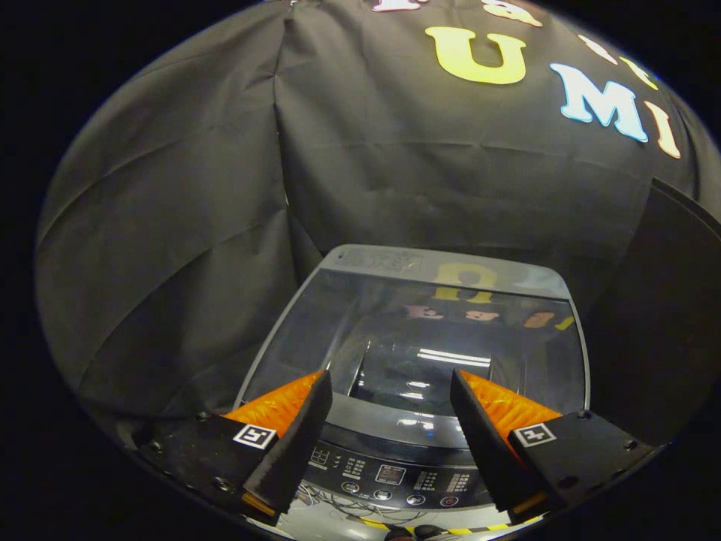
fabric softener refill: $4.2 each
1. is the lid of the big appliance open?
no, it's closed
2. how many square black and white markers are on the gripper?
two
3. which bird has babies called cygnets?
a swan
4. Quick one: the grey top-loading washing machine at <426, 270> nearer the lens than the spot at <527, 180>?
Yes
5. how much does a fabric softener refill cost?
it costs $4.2 each.
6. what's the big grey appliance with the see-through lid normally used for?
washing clothes
